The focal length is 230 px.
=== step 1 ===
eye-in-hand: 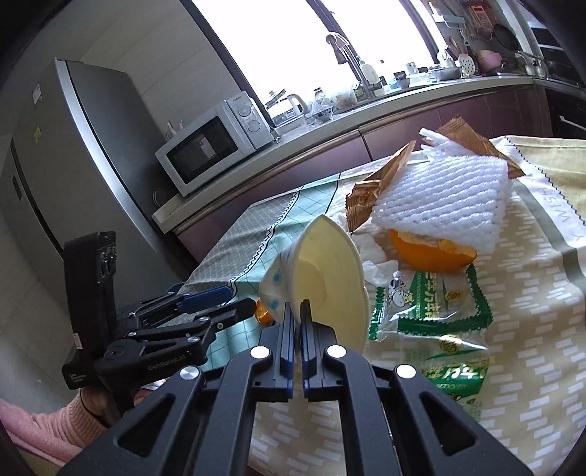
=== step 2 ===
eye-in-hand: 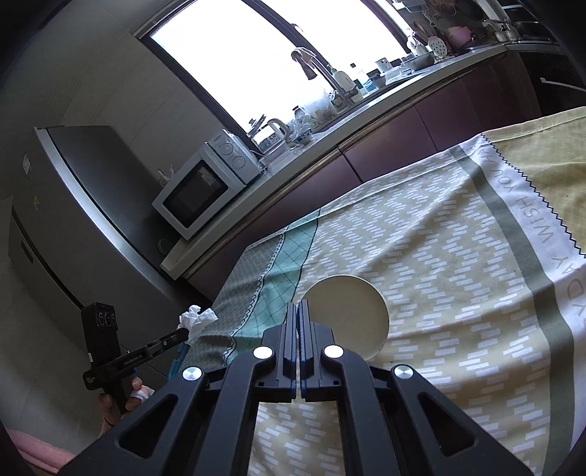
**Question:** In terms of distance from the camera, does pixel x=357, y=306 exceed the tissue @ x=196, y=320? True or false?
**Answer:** False

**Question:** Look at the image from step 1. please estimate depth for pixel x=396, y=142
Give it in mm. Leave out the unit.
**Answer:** 643

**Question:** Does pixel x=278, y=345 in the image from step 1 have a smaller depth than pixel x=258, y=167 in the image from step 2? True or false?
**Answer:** True

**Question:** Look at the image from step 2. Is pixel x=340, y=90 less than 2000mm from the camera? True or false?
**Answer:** True

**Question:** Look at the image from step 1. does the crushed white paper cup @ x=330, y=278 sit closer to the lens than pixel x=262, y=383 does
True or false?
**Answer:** False

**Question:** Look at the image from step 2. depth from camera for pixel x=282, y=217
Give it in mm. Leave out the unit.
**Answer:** 733

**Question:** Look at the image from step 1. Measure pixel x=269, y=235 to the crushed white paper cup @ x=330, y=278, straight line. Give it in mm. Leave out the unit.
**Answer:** 225

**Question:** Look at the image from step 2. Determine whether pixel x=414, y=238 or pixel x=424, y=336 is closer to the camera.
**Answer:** pixel x=424, y=336

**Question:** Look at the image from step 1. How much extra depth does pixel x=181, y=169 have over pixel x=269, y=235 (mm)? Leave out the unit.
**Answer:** 452

